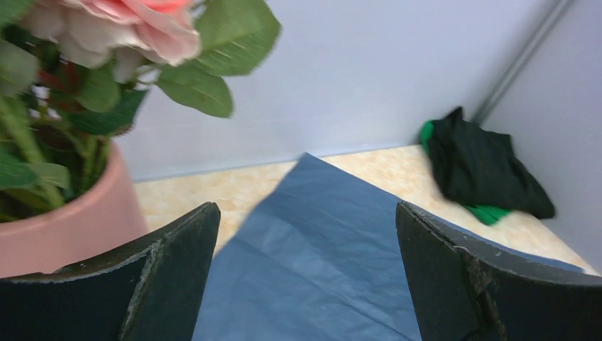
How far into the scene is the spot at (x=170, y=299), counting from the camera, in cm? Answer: The depth is 9.9 centimeters.
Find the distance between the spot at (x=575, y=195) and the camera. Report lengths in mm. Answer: Estimated at 669 millimeters.
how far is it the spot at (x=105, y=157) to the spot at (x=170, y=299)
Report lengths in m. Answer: They're about 0.116 meters apart.
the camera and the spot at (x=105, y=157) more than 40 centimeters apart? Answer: no
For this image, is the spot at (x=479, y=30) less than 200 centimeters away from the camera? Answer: yes
